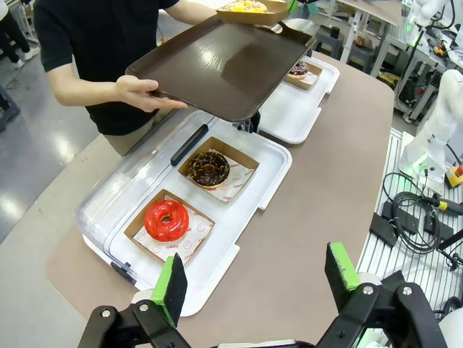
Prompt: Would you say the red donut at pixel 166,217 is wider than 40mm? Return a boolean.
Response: true

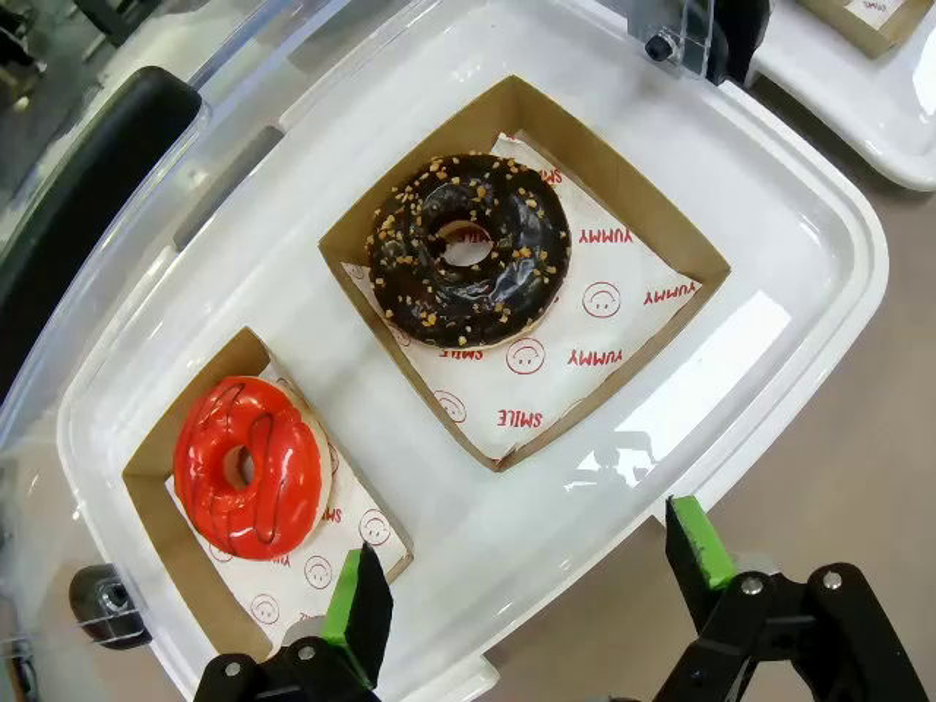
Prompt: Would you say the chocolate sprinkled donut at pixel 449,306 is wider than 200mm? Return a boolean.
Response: false

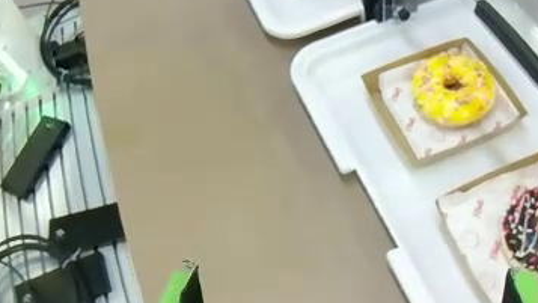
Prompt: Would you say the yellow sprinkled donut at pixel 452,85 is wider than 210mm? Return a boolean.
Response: false

